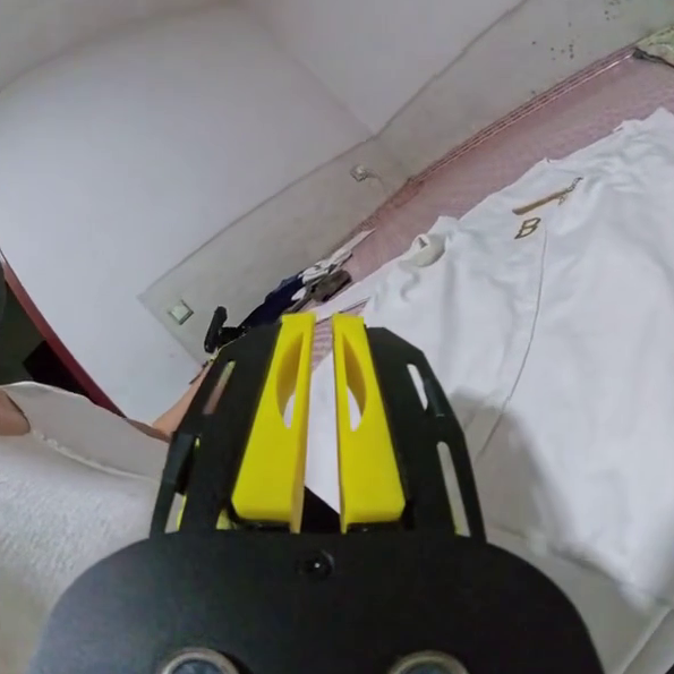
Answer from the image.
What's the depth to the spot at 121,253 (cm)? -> About 146.3 cm
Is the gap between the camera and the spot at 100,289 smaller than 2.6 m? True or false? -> True
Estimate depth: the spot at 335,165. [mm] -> About 2053 mm
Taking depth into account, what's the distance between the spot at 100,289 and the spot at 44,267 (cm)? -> About 36.6 cm
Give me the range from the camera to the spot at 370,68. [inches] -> About 69.1 in
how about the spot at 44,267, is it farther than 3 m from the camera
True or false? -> False
